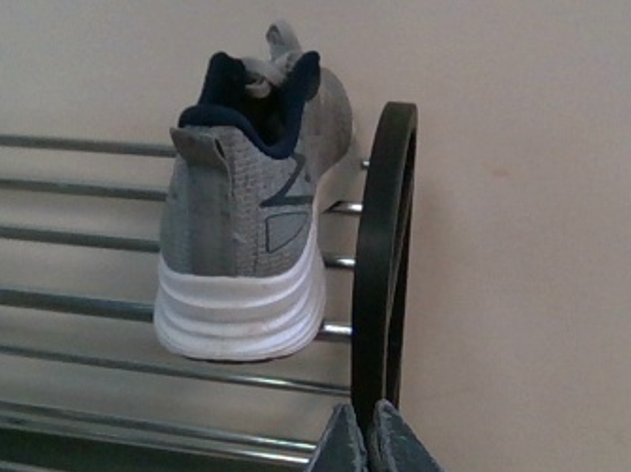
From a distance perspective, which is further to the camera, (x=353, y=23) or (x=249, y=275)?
(x=353, y=23)

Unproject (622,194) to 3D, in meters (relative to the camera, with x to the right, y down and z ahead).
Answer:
(0.223, -0.030, 0.547)

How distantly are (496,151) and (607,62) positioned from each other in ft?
0.31

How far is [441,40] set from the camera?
1.665ft

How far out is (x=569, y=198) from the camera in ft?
1.81

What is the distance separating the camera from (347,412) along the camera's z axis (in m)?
0.10

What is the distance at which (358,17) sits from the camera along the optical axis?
508mm

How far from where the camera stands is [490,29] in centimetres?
49.9

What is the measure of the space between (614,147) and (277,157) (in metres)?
0.31

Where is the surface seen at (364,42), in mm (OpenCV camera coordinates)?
(33, -132, 516)

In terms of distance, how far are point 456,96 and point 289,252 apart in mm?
246

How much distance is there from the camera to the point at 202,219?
313 mm

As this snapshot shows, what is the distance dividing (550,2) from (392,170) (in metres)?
0.18

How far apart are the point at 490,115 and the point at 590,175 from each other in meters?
0.09

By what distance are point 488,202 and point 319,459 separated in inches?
19.66

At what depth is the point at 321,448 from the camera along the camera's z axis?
0.09 metres

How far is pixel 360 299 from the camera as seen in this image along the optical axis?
1.235 ft

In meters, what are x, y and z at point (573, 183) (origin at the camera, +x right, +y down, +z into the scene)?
(0.187, -0.038, 0.546)

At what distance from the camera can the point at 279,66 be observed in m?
0.40

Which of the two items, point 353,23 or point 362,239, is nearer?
point 362,239
